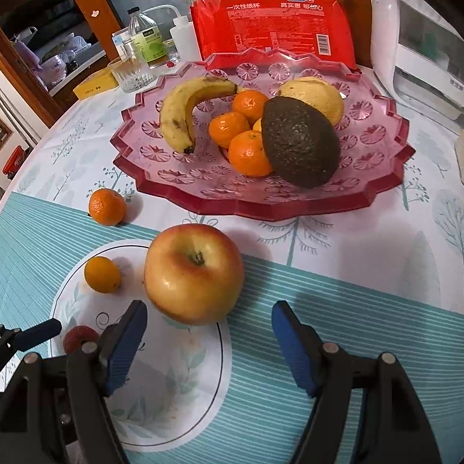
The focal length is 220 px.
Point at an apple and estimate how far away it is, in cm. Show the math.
Position in the image: (193, 265)
Opposite edges: (194, 223), (194, 324)
Size in the image = 324 − 223 = 101 px
Real size ≈ 6.0 cm
Distance = focal length × real size / size in the image = 220 × 6.0 / 101 = 13.1 cm
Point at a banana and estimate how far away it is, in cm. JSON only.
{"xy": [175, 118], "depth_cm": 17.8}
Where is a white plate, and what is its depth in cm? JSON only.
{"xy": [173, 392], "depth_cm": 14.0}
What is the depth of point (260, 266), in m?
0.17
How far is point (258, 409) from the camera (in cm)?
12.2
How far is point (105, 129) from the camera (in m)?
0.32
